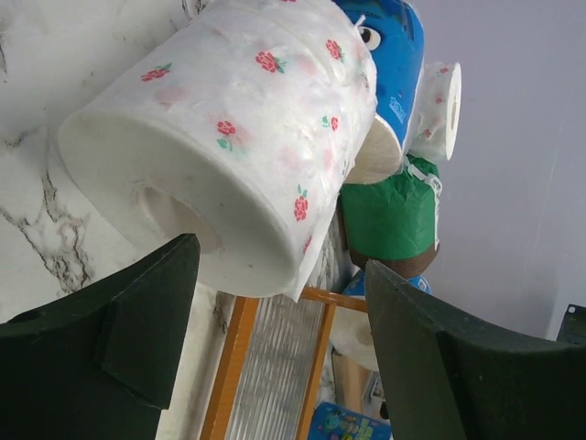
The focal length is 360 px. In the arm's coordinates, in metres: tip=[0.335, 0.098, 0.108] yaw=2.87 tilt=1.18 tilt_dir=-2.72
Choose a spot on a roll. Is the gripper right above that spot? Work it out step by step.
Roll: at (226, 139)
Where the gripper would land: (276, 268)
Offset right in the picture: about -0.026 m
Offset up in the picture: about 0.053 m
Picture right, in the arm's axes = (cos(yaw), sin(yaw)) = (cos(2.87), sin(2.87)) = (-0.963, 0.268)
Picture up, in the arm's axes = (-sin(yaw), cos(yaw)) = (-0.268, -0.963)
Move = offset right * picture right + offset up * picture up = -0.026 * (-0.963, 0.268) + 0.053 * (-0.268, -0.963) = (0.011, -0.058) m
Target = tip + move = (0.335, 0.098) + (0.011, -0.058) = (0.346, 0.040) m
Distance to move = sqrt(0.011^2 + (-0.058)^2) = 0.059 m
Lined up (within 0.02 m)? 0.059 >= 0.02, so no
